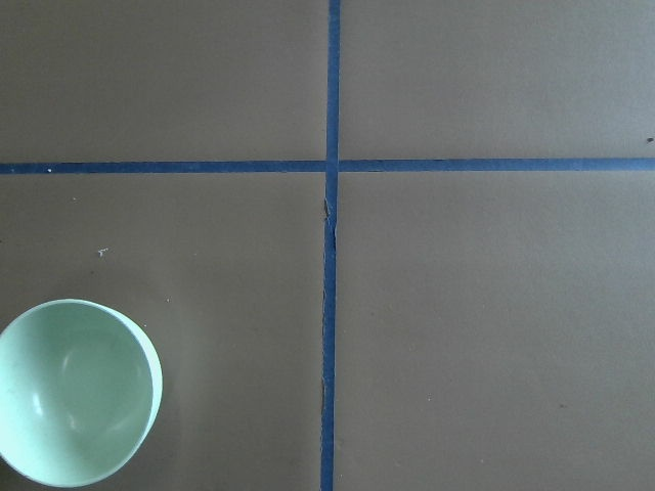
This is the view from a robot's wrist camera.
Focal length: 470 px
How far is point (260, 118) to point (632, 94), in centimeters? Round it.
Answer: 31 centimeters
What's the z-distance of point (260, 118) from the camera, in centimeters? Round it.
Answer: 41 centimeters
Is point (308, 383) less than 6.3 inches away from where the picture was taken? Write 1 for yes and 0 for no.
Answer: 0
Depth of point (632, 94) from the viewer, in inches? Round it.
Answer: 15 inches
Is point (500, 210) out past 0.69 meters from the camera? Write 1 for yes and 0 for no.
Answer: 0
